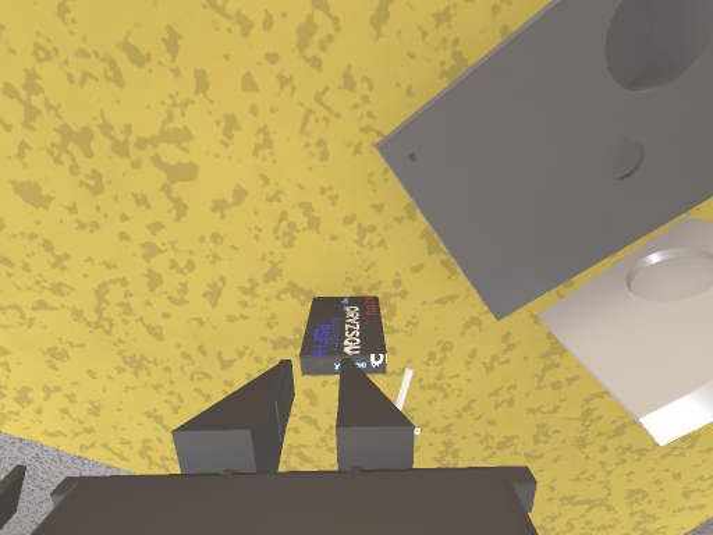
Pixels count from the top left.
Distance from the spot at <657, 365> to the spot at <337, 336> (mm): 161
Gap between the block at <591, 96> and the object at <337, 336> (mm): 55
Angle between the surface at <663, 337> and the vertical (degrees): 0
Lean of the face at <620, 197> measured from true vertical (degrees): 90
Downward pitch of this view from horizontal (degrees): 66
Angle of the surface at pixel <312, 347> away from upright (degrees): 0
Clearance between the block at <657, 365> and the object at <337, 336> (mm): 116
